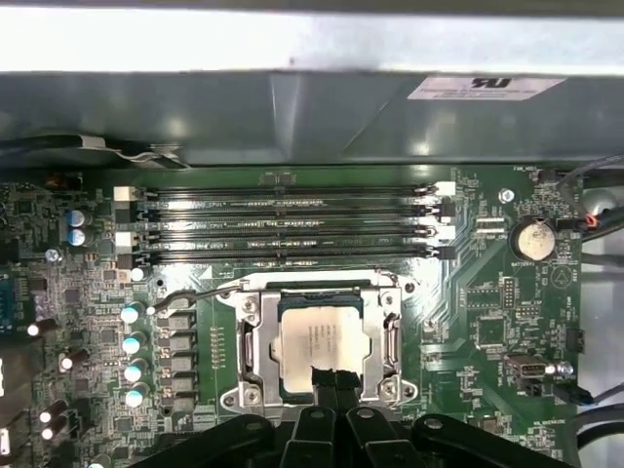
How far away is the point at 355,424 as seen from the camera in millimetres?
109

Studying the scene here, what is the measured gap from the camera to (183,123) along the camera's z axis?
12.7cm

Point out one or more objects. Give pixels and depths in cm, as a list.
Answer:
- cpu (314, 336): 19.2 cm
- metal-framed socket (252, 343): 19.3 cm

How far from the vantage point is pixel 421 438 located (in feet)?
0.342

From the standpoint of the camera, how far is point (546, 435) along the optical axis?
21.4 centimetres

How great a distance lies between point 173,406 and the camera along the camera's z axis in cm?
19.8

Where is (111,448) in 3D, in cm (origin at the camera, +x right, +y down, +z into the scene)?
(-10.2, 10.8, 19.7)

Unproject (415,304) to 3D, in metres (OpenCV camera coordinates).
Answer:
(0.055, 0.034, 0.203)

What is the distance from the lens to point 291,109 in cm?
10.4

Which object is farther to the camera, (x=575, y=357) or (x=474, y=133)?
(x=575, y=357)

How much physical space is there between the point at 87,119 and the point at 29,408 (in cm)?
15.6

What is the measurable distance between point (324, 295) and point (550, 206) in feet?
0.429

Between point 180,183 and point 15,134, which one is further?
point 180,183

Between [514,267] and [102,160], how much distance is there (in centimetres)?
21.2

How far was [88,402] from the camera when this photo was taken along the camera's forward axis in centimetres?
19.4

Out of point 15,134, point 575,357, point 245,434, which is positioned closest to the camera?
point 245,434

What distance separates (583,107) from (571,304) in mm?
147

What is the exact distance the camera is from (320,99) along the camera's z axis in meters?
0.093
